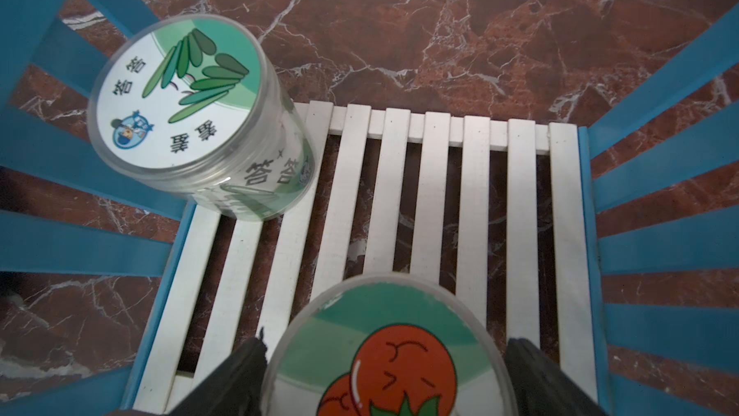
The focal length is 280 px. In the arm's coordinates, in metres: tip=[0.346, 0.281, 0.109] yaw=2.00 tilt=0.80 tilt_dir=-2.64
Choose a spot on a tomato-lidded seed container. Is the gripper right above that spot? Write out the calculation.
Tomato-lidded seed container: pixel (397, 369)
Where the gripper would land: (387, 349)
Gap right in the picture ≈ 0.003 m
Gap up in the picture ≈ -0.005 m
Picture right, in the arm's axes = (cos(yaw), sin(yaw)) = (cos(2.00), sin(2.00)) = (-0.416, 0.909)
Picture up, in the arm's axes = (-sin(yaw), cos(yaw)) = (-0.909, -0.416)
Move = gap right × picture right + gap up × picture up = 0.003 × (-0.416, 0.909) + (-0.005) × (-0.909, -0.416) = (0.003, 0.005) m
New position = tip + move = (0.346, 0.281) + (0.003, 0.005) = (0.349, 0.286) m
Distance to move = √(0.003² + 0.005²) = 0.006 m
Lined up (within 0.02 m)? 0.006 < 0.02, so yes
